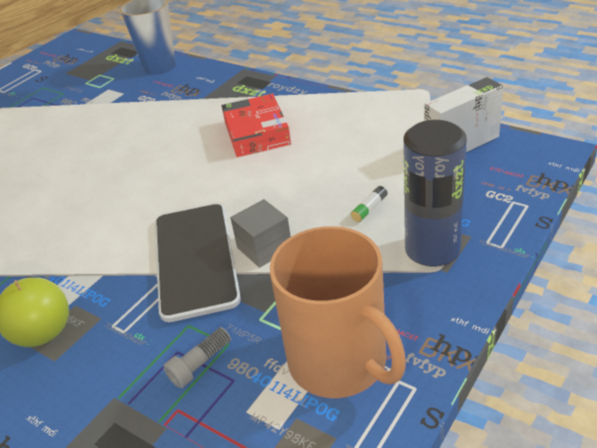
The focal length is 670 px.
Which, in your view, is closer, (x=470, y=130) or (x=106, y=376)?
(x=106, y=376)

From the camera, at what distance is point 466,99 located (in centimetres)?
73.1

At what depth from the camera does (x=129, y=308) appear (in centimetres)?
64.3

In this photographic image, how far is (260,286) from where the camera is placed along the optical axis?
64.6cm

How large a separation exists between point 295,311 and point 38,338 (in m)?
0.252

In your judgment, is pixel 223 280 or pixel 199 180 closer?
pixel 223 280

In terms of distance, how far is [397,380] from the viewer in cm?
49.7

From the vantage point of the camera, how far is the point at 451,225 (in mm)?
603

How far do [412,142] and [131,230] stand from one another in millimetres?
332

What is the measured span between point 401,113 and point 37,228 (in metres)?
0.454

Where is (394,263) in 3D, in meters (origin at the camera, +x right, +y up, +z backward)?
(0.093, -0.038, -0.646)

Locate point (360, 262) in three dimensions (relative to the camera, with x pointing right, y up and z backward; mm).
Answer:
(50, -31, -541)

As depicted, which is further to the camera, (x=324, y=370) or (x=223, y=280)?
(x=223, y=280)

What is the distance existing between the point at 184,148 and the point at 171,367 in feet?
1.197

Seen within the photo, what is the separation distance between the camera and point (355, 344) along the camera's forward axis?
503 mm

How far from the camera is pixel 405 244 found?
64.4 cm

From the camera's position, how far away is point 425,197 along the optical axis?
0.581 meters

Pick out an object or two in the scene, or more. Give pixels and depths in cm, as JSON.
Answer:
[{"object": "mug", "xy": [339, 329], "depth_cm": 48.7}, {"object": "phone", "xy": [195, 263], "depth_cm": 66.6}, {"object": "battery", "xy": [369, 204], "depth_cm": 69.9}, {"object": "box", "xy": [256, 124], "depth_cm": 81.6}]
